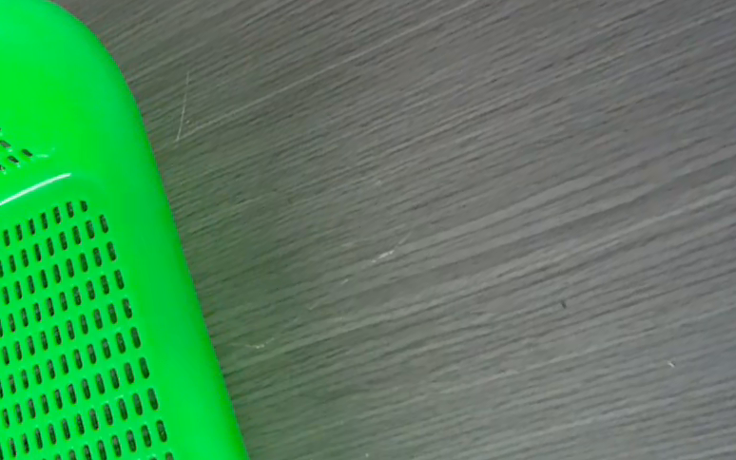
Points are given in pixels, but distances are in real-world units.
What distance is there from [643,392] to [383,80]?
0.417 feet

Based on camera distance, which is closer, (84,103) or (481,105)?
(84,103)

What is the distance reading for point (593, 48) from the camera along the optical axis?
0.854 feet

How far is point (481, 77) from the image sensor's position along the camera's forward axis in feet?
0.853

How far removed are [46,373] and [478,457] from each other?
0.165 metres

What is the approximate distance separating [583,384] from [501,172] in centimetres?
7.0

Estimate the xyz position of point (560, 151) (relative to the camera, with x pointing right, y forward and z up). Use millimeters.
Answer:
(61, 257, 26)

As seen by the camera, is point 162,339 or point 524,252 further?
point 524,252

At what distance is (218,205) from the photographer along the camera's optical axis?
10.11 inches

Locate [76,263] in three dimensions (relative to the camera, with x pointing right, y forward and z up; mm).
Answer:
(-121, 249, -15)

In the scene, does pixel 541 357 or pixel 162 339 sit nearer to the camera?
pixel 162 339

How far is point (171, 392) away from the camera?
159 mm

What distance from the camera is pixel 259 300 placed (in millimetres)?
252

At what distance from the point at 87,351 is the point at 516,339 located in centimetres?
15.9

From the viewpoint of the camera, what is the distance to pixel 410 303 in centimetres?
25.1

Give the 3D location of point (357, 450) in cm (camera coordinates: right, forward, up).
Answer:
(-0.7, 24.6, -7.4)

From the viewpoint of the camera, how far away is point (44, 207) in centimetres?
25.2

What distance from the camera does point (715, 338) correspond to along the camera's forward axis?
0.820 feet

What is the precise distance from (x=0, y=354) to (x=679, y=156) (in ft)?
0.855

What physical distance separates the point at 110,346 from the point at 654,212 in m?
0.197

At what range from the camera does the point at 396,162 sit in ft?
0.843
